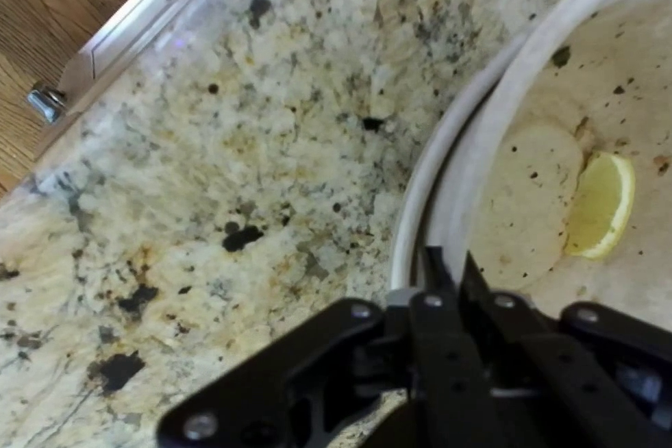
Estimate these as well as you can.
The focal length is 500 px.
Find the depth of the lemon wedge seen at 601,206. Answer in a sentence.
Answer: That's 24.8 cm.
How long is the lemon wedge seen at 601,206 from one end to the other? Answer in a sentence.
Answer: I'd put the lemon wedge seen at 601,206 at 5.3 cm.
